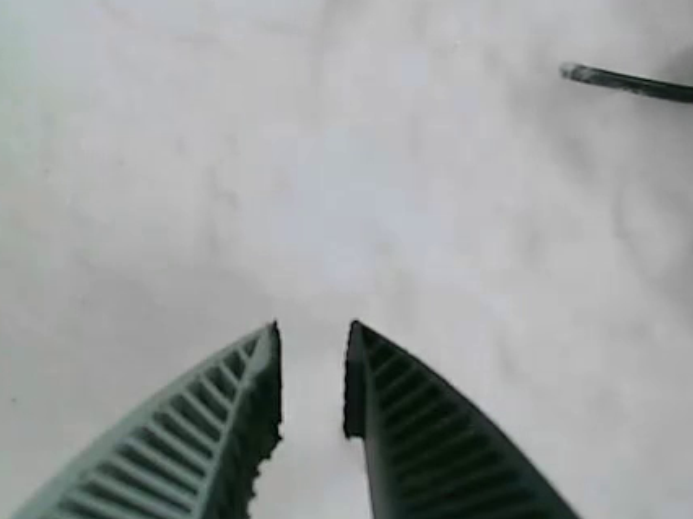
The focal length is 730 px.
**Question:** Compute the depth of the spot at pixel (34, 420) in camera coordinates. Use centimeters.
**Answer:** 17.0

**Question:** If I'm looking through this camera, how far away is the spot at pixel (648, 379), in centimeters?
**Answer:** 15.6

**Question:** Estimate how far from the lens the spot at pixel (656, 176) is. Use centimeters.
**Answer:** 15.7

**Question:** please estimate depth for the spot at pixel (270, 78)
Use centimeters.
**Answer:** 16.7

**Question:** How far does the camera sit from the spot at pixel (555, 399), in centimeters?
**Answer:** 15.8

